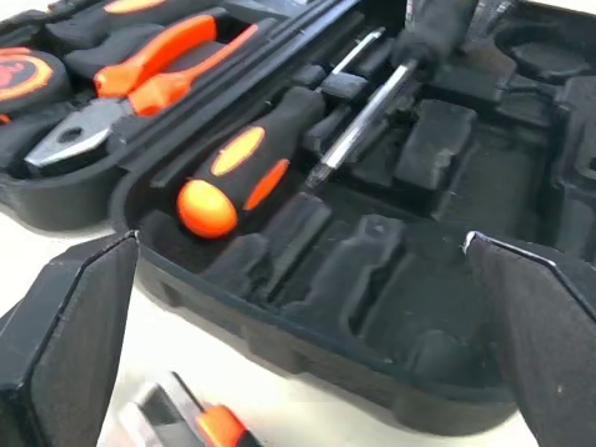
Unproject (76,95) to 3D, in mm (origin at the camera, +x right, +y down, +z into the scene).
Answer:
(-108, -62, 232)

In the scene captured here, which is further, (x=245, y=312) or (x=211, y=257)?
(x=211, y=257)

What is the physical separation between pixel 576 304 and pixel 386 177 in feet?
0.408

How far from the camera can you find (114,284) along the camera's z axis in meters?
0.087

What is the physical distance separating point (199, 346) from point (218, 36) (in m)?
0.187

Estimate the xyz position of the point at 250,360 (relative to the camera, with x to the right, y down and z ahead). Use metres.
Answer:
(-0.015, 0.042, 0.150)

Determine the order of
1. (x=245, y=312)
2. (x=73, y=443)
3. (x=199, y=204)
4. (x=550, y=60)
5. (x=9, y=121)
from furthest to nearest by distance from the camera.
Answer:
1. (x=550, y=60)
2. (x=9, y=121)
3. (x=199, y=204)
4. (x=245, y=312)
5. (x=73, y=443)

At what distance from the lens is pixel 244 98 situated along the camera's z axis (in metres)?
0.205

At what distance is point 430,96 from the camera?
0.772ft

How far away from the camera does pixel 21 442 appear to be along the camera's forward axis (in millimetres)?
58

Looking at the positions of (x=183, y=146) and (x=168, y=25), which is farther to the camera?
(x=168, y=25)

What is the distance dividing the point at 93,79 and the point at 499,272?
0.208m

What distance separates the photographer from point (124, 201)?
6.22 inches

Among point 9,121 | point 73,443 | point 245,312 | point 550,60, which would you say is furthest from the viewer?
point 550,60

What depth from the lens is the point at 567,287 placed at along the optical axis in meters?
0.074

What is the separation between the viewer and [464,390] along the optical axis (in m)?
0.116

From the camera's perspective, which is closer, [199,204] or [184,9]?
[199,204]

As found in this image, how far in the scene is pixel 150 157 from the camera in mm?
173

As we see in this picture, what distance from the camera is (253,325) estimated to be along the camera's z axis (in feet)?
0.424

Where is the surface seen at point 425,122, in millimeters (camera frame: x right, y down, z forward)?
(50, -40, 199)

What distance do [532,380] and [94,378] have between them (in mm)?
70

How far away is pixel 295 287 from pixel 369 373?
0.148 ft

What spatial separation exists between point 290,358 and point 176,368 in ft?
0.125
